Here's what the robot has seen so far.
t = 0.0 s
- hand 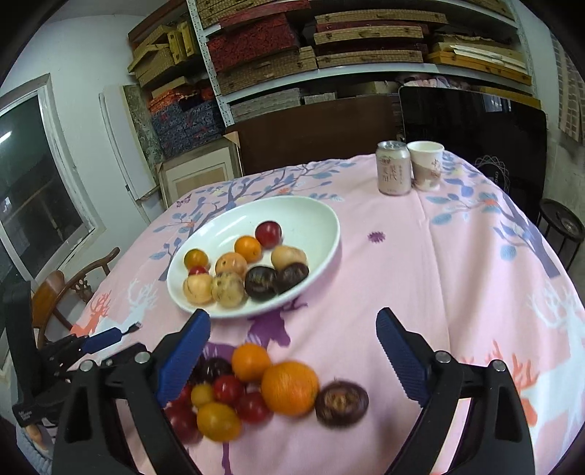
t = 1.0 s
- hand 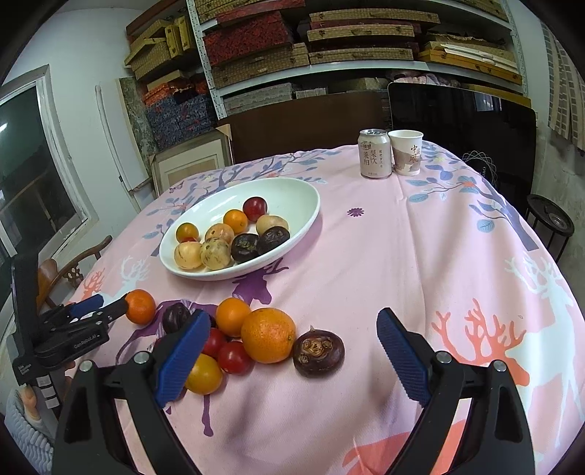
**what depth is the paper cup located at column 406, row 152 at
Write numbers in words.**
three hundred fifty-nine millimetres

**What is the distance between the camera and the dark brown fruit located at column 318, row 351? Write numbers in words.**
one hundred sixty millimetres

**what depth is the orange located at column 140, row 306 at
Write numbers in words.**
two hundred nineteen millimetres

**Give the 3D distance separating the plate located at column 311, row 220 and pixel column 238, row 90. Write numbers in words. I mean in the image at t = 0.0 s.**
one thousand fifty-eight millimetres

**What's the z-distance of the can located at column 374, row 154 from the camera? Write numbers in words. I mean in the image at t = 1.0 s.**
three hundred seventy millimetres

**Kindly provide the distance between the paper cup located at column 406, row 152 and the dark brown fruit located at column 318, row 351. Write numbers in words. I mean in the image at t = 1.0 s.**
three hundred eighty-two millimetres

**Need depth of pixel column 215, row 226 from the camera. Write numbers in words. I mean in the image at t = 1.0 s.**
two hundred ninety-nine millimetres

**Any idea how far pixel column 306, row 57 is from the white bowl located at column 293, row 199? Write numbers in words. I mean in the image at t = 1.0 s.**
nine hundred seventy-three millimetres

